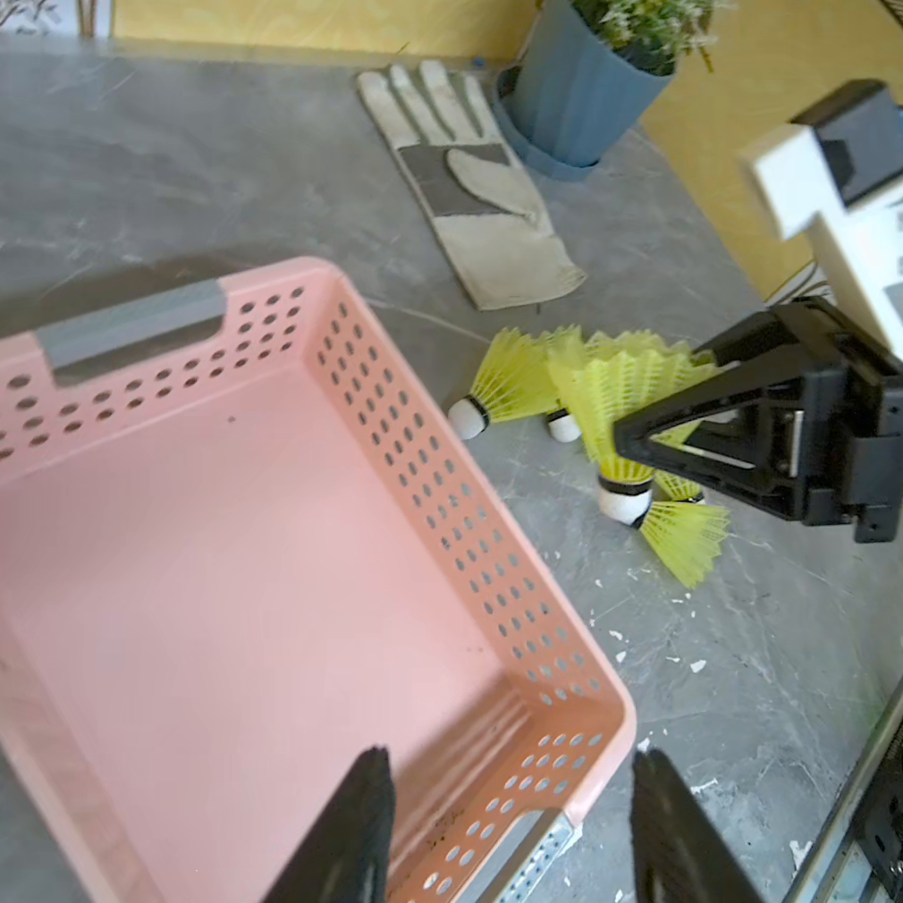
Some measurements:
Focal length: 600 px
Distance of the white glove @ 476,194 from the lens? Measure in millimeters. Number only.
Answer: 539
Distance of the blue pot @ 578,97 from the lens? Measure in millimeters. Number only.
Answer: 550
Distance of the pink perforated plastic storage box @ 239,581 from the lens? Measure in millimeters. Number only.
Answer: 321
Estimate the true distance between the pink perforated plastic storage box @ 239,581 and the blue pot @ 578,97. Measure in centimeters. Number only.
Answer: 48.1
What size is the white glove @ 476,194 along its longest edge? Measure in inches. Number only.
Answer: 9.8
